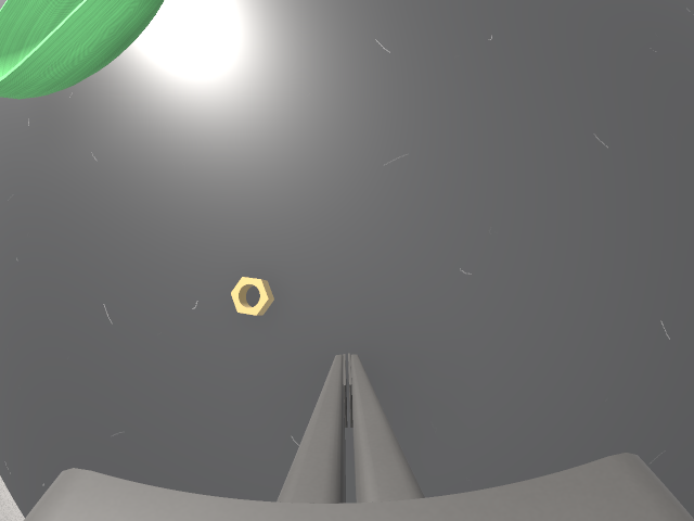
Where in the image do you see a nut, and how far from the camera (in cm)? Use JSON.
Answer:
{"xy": [242, 296], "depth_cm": 12.7}

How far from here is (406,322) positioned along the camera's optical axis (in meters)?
0.122

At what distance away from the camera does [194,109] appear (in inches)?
5.77

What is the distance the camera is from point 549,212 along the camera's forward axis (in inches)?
4.72

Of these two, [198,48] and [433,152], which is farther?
[198,48]

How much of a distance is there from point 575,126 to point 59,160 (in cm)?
26.6

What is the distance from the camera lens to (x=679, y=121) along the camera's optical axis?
0.115 m

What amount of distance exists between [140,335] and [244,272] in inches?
2.25

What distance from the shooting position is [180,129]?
146 millimetres

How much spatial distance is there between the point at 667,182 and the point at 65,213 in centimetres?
29.6

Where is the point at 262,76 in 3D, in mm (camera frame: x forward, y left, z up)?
(144, 38, 82)

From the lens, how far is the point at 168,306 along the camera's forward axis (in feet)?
0.442

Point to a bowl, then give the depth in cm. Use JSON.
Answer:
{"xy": [67, 43], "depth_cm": 10.5}

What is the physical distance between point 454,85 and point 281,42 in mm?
82

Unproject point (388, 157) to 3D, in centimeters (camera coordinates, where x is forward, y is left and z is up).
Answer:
(13.1, -1.6, 3.8)

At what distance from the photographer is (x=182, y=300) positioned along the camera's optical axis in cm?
13.4

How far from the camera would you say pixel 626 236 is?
0.114m

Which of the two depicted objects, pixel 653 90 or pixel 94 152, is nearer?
pixel 653 90
